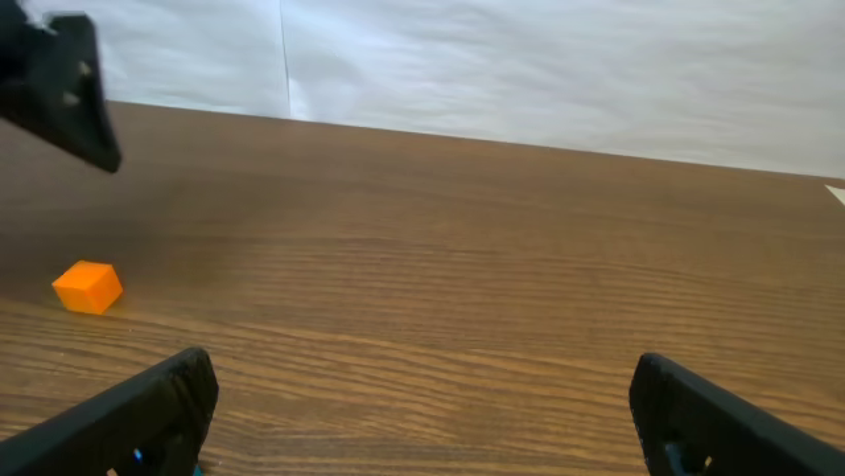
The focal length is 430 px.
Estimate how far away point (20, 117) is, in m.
0.192
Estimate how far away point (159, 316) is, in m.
0.316
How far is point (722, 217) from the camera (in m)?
0.498
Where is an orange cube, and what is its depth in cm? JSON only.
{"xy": [89, 288], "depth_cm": 30.1}
